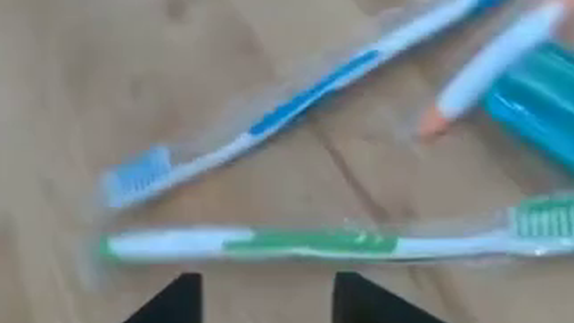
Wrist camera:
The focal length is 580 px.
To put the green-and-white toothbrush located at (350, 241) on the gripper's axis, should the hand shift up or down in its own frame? Down
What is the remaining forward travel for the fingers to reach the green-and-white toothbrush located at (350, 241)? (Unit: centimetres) ~8.6 centimeters
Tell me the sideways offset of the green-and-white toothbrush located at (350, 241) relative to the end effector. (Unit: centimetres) Right by 3.8 centimeters
